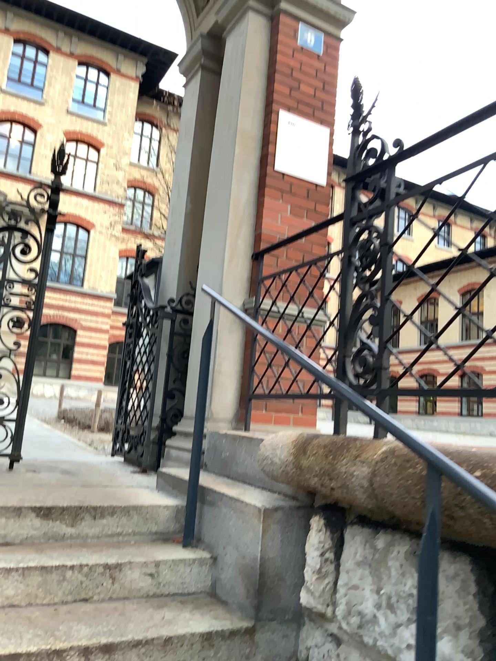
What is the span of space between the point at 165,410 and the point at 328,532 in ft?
6.65

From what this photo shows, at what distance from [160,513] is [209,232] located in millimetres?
1840

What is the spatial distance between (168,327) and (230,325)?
78 centimetres

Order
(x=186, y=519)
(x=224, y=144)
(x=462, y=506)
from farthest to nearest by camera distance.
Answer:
1. (x=224, y=144)
2. (x=186, y=519)
3. (x=462, y=506)

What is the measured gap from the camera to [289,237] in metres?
2.77

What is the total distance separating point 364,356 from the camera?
2.02 meters

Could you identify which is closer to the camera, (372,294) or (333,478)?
(333,478)

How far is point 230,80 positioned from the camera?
378cm

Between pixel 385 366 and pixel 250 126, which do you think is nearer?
pixel 385 366

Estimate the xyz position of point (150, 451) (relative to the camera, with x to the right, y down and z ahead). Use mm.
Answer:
(-632, 836, 3570)

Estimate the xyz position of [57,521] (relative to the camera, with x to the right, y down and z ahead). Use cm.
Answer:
(-79, 82, 228)

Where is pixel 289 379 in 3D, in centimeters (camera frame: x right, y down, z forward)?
(23, 31, 303)

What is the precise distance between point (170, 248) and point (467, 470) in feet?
10.2

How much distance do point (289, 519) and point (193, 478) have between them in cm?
72

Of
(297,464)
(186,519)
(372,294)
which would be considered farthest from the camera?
(186,519)

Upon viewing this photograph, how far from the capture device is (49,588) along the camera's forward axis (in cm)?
189

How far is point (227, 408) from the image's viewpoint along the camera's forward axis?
324 centimetres

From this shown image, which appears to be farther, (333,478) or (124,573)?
(124,573)

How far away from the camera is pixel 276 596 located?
1942 mm

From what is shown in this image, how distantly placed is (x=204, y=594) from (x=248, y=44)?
10.9ft

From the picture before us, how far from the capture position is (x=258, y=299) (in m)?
3.20

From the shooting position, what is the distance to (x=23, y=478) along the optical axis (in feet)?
8.90

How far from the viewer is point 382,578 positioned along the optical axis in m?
1.55
